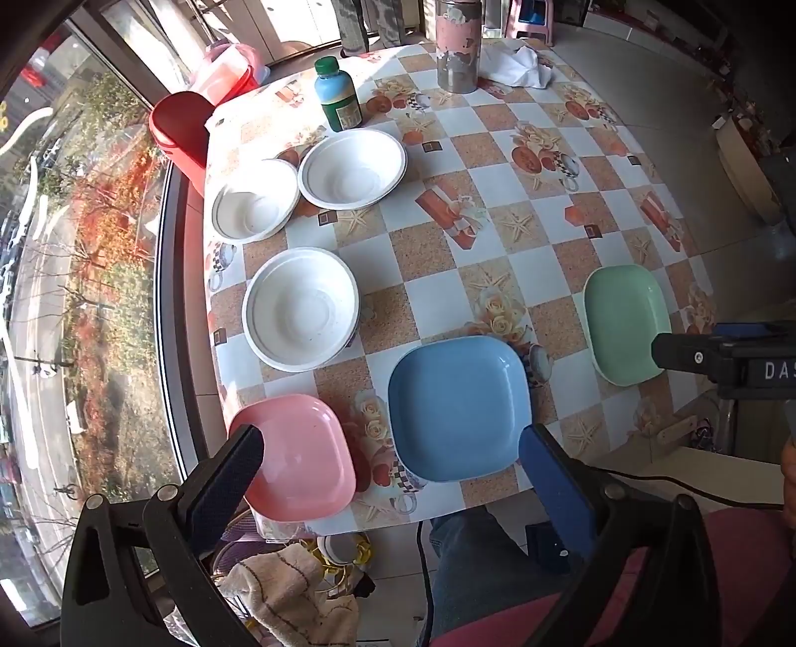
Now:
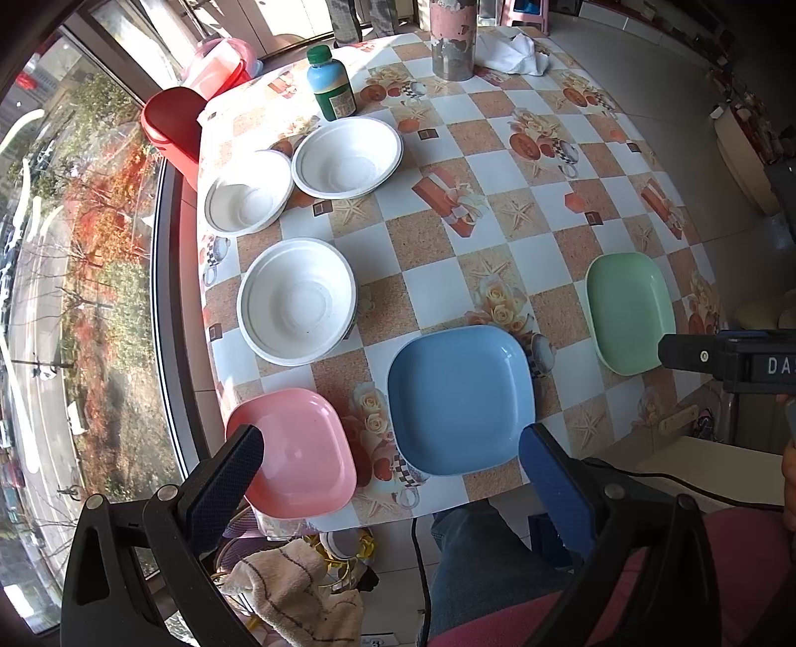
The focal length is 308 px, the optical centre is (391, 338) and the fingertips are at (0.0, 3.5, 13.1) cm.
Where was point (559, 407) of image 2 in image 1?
[556, 416]
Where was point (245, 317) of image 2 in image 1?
[250, 323]
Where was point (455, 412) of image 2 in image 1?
[454, 420]
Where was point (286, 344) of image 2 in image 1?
[290, 351]
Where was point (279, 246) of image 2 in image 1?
[284, 255]
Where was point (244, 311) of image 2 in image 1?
[248, 317]
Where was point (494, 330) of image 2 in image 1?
[493, 340]
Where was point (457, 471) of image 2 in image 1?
[455, 477]
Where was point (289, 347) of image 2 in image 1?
[292, 353]
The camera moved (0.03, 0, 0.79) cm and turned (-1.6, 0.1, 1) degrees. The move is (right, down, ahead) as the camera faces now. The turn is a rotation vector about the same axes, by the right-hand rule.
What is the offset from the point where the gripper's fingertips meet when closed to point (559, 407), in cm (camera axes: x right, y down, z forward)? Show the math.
In image 1: (556, 416)
Lens distortion: too large to triangulate
Estimated depth ≈ 28.0 cm
Right of the camera ≈ 17.5 cm
Down from the camera ≈ 7.2 cm
From the fingertips = (right, down, depth) - fingertips = (17.5, 7.2, 28.0) - (0.0, 3.5, 13.1) = (17.5, 3.7, 14.9) cm
Between the fingers? no
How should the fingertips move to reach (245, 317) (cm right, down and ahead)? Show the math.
In image 1: (250, 323)
Lens distortion: small
With the camera's turn undone = (250, 323) rotated by (1.6, -0.1, -1) degrees = (249, 317)
Disparity in x = 249 - 245 = 4 px, too small to triangulate
Estimated depth ≈ 28.6 cm
Right of the camera ≈ -14.8 cm
Down from the camera ≈ -2.1 cm
From the fingertips = (right, down, depth) - fingertips = (-14.8, -2.1, 28.6) - (0.0, 3.5, 13.1) = (-14.8, -5.6, 15.5) cm
Between the fingers? no
